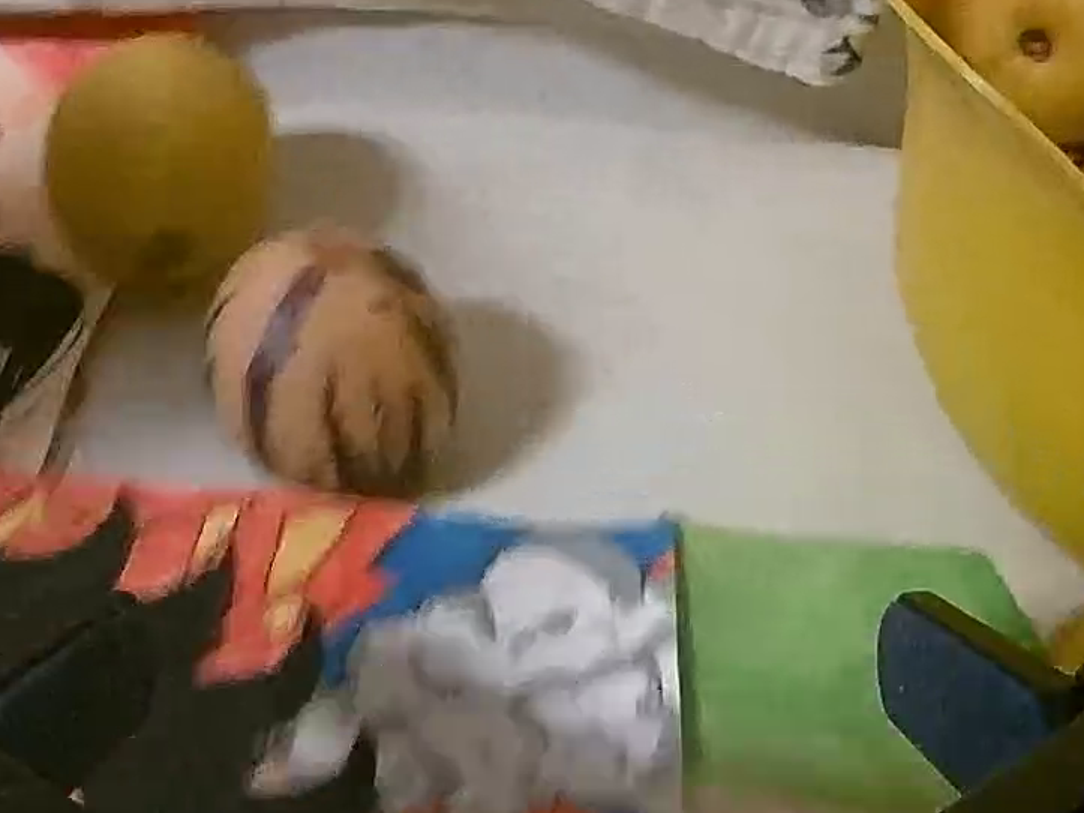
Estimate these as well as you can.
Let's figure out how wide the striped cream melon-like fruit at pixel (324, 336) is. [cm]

approx. 4.5 centimeters

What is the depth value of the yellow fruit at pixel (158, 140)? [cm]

approx. 22.7 centimeters

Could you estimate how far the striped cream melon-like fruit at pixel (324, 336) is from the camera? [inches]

approx. 7.6 inches

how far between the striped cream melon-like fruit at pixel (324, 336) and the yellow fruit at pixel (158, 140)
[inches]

approx. 2.7 inches

